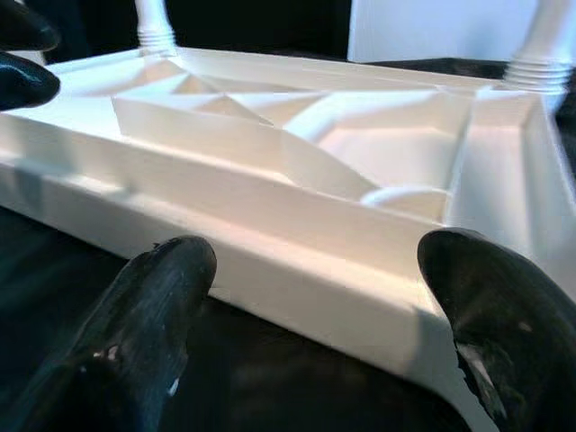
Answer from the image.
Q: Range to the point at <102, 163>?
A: 7.1 in
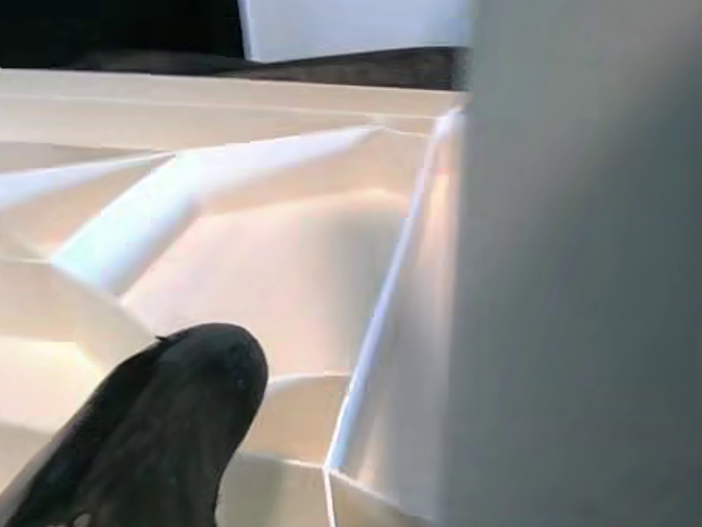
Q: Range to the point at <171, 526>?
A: 2.6 in
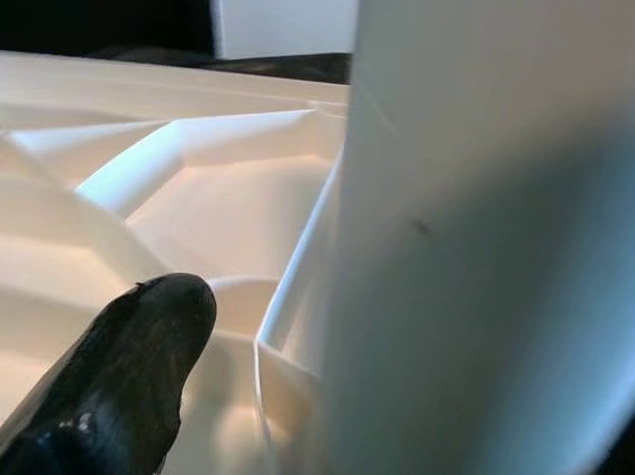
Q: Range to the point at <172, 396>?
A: 2.9 in
